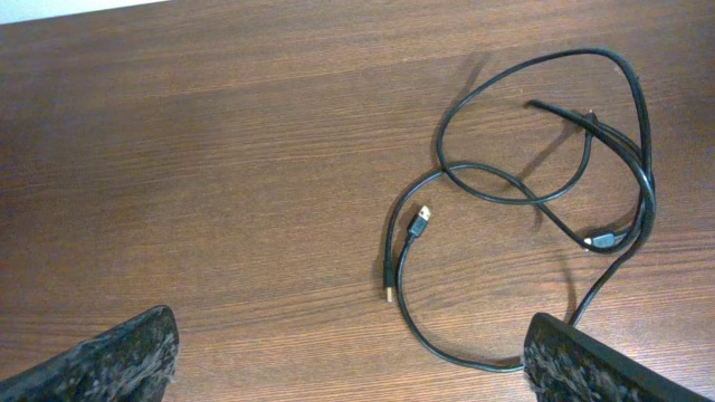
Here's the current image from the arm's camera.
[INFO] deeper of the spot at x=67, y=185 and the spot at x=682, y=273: spot at x=67, y=185
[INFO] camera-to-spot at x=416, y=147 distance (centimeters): 39
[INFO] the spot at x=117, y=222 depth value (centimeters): 39
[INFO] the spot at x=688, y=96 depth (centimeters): 39
